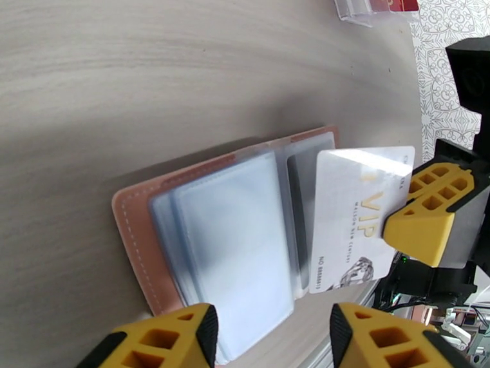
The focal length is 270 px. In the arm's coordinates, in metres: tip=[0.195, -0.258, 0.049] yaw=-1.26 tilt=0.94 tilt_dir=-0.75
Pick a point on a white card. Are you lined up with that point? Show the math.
White card: pixel (362, 185)
Going straight down, the gripper lands at: (218, 299)
Offset right in the picture ≈ 0.053 m
Offset up in the picture ≈ 0.048 m
Picture right, in the arm's axes = (cos(yaw), sin(yaw)) = (cos(-1.26), sin(-1.26)) = (0.306, -0.952)
Picture up, in the arm's axes = (-sin(yaw), cos(yaw)) = (0.952, 0.306)
Move = offset right * picture right + offset up * picture up = 0.053 * (0.306, -0.952) + 0.048 * (0.952, 0.306) = (0.062, -0.036) m
Goal = tip + move = (0.195, -0.258) + (0.062, -0.036) = (0.257, -0.294) m
Length of the move = sqrt(0.062^2 + (-0.036)^2) = 0.072 m
Lined up (within 0.02 m)? 0.072 >= 0.02, so no
